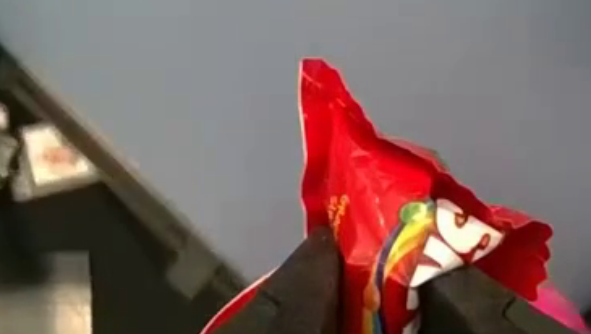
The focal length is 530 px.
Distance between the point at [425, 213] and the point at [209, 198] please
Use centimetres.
27.9 cm
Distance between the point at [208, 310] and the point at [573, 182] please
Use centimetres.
25.2 cm
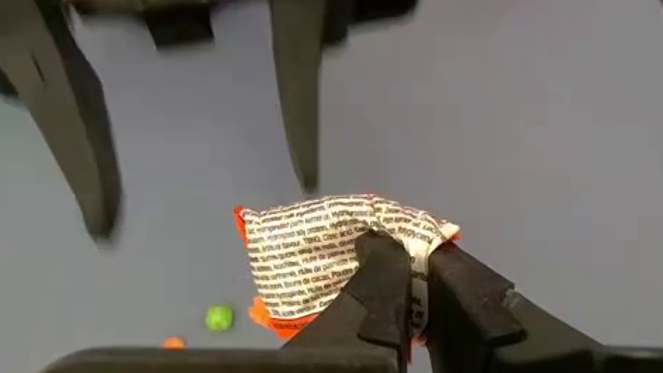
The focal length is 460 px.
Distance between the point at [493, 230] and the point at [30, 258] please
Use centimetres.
28.5 cm
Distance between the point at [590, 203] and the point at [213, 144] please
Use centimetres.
24.3 cm
